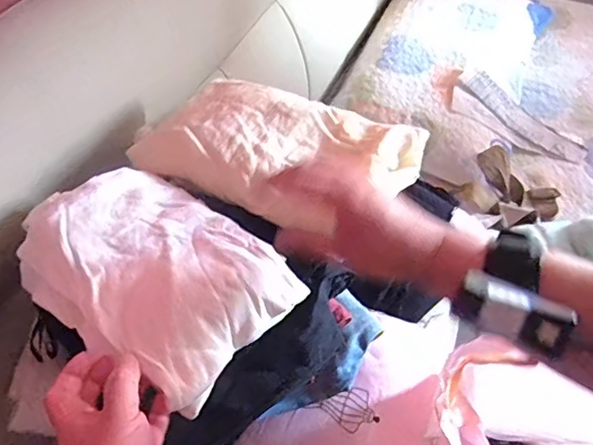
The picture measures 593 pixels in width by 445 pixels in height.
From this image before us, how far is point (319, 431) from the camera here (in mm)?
565

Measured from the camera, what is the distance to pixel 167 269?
1.434ft

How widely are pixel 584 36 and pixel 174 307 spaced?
1.482 metres

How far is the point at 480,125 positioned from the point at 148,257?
0.902 metres

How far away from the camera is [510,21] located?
4.426ft

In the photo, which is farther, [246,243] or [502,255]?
[246,243]

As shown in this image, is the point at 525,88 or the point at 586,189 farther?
the point at 525,88

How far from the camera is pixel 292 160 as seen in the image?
0.530 meters

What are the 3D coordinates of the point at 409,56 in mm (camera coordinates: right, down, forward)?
(267, -394, 1206)

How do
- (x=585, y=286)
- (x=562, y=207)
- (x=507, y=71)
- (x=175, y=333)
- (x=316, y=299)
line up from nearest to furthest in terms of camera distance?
(x=585, y=286) → (x=175, y=333) → (x=316, y=299) → (x=562, y=207) → (x=507, y=71)

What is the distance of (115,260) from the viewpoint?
0.452 metres

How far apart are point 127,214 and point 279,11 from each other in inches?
25.85

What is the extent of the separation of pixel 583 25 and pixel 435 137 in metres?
0.760

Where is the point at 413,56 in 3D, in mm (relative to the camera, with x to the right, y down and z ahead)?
(278, -392, 1205)

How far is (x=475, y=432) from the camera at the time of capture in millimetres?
468

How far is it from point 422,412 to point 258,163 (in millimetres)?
351

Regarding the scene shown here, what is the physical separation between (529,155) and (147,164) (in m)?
0.899

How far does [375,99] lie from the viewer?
111.1 centimetres

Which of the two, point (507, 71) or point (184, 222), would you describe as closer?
point (184, 222)

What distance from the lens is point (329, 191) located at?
0.374m

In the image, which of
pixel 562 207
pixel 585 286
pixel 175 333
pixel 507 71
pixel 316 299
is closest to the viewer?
pixel 585 286

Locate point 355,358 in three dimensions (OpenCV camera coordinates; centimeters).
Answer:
(5.7, 13.2, 49.2)

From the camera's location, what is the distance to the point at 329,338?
1.480 feet
